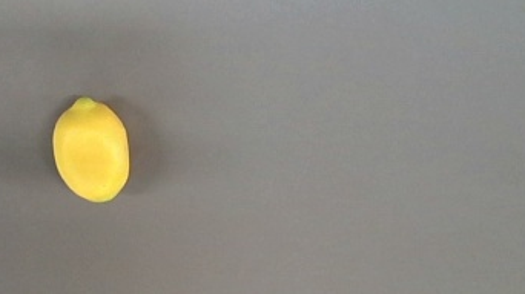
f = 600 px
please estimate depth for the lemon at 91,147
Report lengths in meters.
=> That's 0.488 m.
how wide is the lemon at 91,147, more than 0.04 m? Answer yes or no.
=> yes
